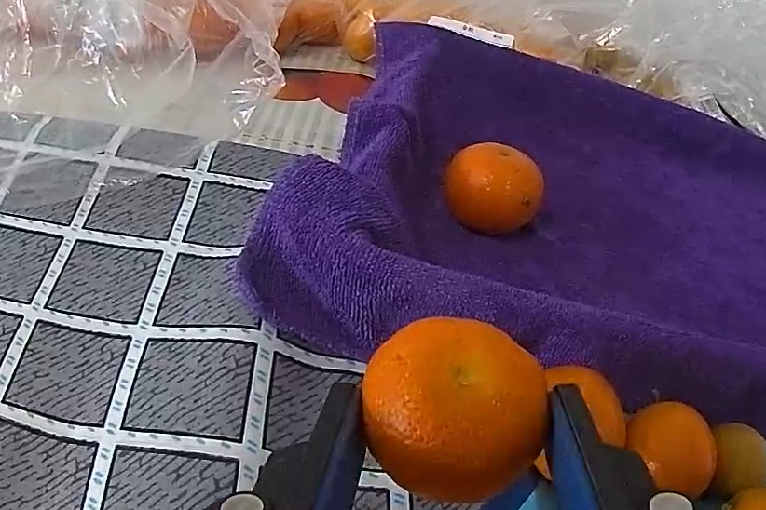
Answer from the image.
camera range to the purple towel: 25.3 cm.
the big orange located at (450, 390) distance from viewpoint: 10.7 cm.
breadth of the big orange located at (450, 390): 3.7 cm.
